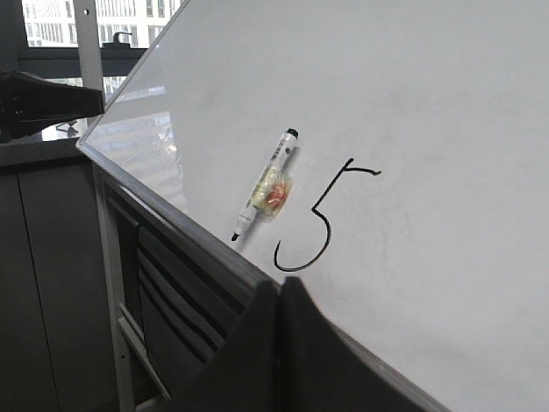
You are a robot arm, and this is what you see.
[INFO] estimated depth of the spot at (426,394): 277mm
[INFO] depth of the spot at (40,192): 922mm
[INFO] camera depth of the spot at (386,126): 404mm
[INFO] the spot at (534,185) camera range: 298mm
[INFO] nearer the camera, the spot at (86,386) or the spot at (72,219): the spot at (72,219)
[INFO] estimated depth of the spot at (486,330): 274mm
